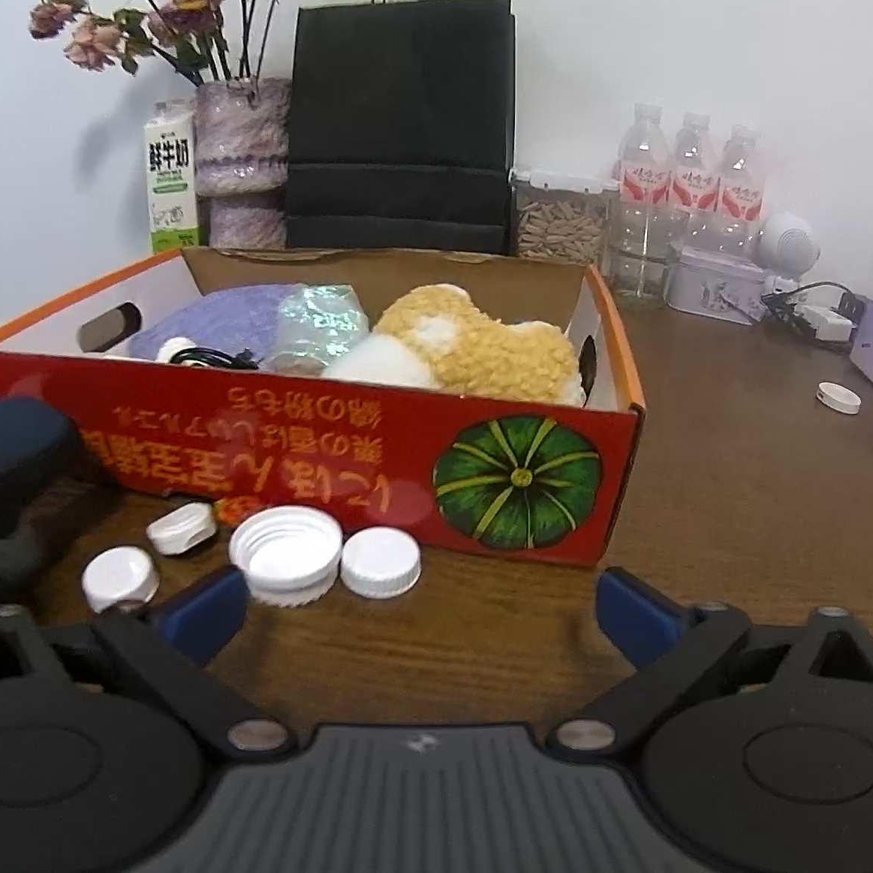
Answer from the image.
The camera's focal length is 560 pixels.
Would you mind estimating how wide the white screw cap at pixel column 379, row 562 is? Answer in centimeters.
approx. 2.9 centimeters
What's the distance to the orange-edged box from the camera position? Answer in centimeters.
approx. 19.9 centimeters
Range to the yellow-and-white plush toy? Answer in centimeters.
approx. 24.4 centimeters
